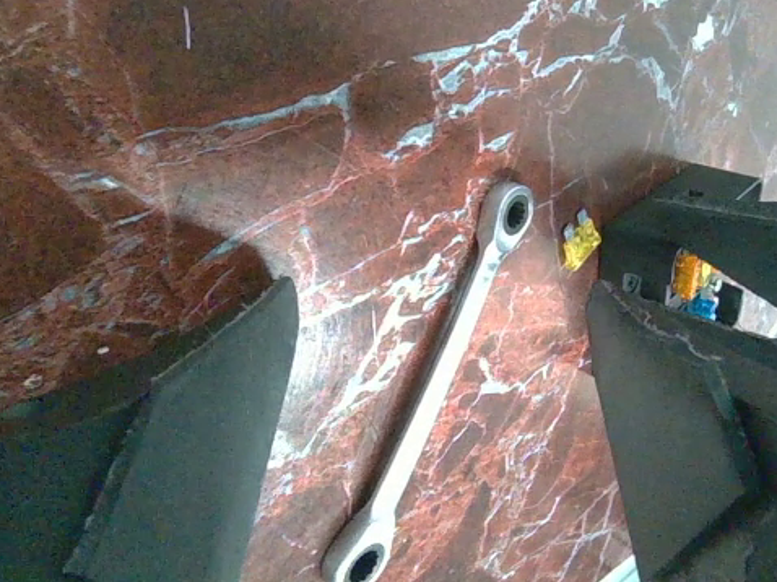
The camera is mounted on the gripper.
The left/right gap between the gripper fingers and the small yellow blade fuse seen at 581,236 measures 5.9cm right.
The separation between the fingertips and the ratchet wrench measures 10.0cm.
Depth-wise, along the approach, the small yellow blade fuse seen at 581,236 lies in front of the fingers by 6.7cm.
